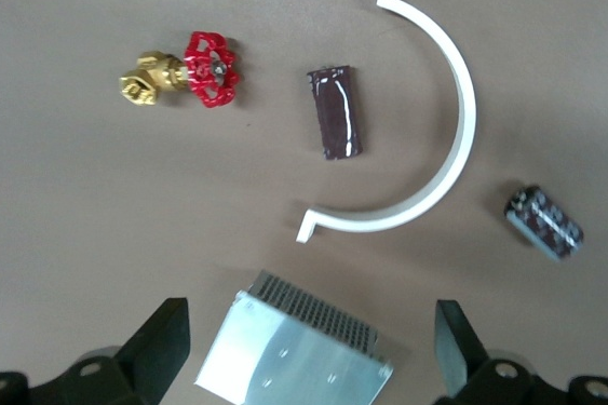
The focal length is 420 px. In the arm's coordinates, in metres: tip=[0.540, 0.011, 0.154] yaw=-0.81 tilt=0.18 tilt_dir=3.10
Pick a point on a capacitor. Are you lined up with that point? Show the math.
Capacitor: pixel (336, 112)
Going straight down, the gripper lands at: (352, 201)
Offset right in the image ≈ -0.008 m
Offset up in the image ≈ 0.070 m
Image right, in the arm's axes = (cos(yaw), sin(yaw)) = (cos(-0.81), sin(-0.81)) = (0.689, -0.724)
Image up, in the arm's axes = (-sin(yaw), cos(yaw)) = (0.724, 0.689)
Move = offset right * image right + offset up * image up = -0.008 * (0.689, -0.724) + 0.070 * (0.724, 0.689) = (0.045, 0.054) m
Target = tip + move = (0.540, 0.011) + (0.045, 0.054) = (0.585, 0.065) m
Length of the move = sqrt(0.045^2 + 0.054^2) = 0.070 m
Lined up (within 0.02 m)? 0.070 >= 0.02, so no
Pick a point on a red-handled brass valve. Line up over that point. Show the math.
Red-handled brass valve: pixel (194, 75)
Going straight down, the gripper lands at: (352, 201)
Offset right in the image ≈ -0.094 m
Offset up in the image ≈ 0.097 m
Image right, in the arm's axes = (cos(yaw), sin(yaw)) = (cos(-0.81), sin(-0.81)) = (0.689, -0.724)
Image up, in the arm's axes = (-sin(yaw), cos(yaw)) = (0.724, 0.689)
Move = offset right * image right + offset up * image up = -0.094 * (0.689, -0.724) + 0.097 * (0.724, 0.689) = (0.005, 0.135) m
Target = tip + move = (0.540, 0.011) + (0.005, 0.135) = (0.545, 0.146) m
Length of the move = sqrt(0.005^2 + 0.135^2) = 0.135 m
Lined up before moving (within 0.02 m)? 0.135 >= 0.02, so no
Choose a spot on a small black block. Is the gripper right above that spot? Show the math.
Small black block: pixel (544, 223)
Going straight down, the gripper lands at: (352, 201)
Offset right in the image ≈ 0.132 m
Offset up in the image ≈ -0.004 m
Image right, in the arm's axes = (cos(yaw), sin(yaw)) = (cos(-0.81), sin(-0.81)) = (0.689, -0.724)
Image up, in the arm's axes = (-sin(yaw), cos(yaw)) = (0.724, 0.689)
Move = offset right * image right + offset up * image up = 0.132 * (0.689, -0.724) + (-0.004) * (0.724, 0.689) = (0.088, -0.098) m
Target = tip + move = (0.540, 0.011) + (0.088, -0.098) = (0.628, -0.087) m
Length of the move = sqrt(0.088^2 + (-0.098)^2) = 0.132 m
Lined up (within 0.02 m)? 0.132 >= 0.02, so no
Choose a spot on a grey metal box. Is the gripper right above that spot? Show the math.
Grey metal box: pixel (293, 364)
Going straight down, the gripper lands at: (352, 201)
Offset right in the image ≈ -0.044 m
Offset up in the image ≈ -0.121 m
Image right, in the arm's axes = (cos(yaw), sin(yaw)) = (cos(-0.81), sin(-0.81)) = (0.689, -0.724)
Image up, in the arm's axes = (-sin(yaw), cos(yaw)) = (0.724, 0.689)
Move = offset right * image right + offset up * image up = -0.044 * (0.689, -0.724) + (-0.121) * (0.724, 0.689) = (-0.118, -0.052) m
Target = tip + move = (0.540, 0.011) + (-0.118, -0.052) = (0.422, -0.041) m
Length of the move = sqrt((-0.118)^2 + (-0.052)^2) = 0.129 m
Lined up (within 0.02 m)? 0.129 >= 0.02, so no
